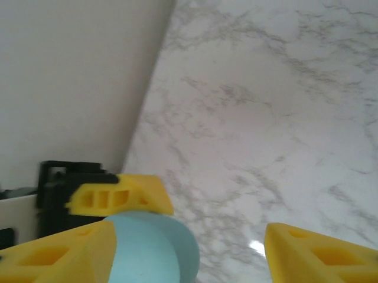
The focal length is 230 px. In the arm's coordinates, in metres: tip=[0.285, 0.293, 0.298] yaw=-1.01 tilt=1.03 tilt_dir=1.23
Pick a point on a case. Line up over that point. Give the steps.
Case: at (153, 250)
Spot straight below the gripper: (359, 218)
Offset right in the image ~ -0.027 m
Offset up in the image ~ -0.010 m
Image right, in the arm's axes = (cos(yaw), sin(yaw)) = (cos(-1.01), sin(-1.01)) = (0.532, -0.847)
Image up, in the arm's axes = (-sin(yaw), cos(yaw)) = (0.847, 0.532)
Move = offset right * image right + offset up * image up = -0.027 * (0.532, -0.847) + (-0.010) * (0.847, 0.532) = (-0.023, 0.018) m
Target = tip + move = (0.285, 0.293) + (-0.023, 0.018) = (0.262, 0.311) m
Length of the move = sqrt((-0.023)**2 + 0.018**2) = 0.029 m
Lined up to begin with (within 0.02 m)? 0.029 >= 0.02, so no
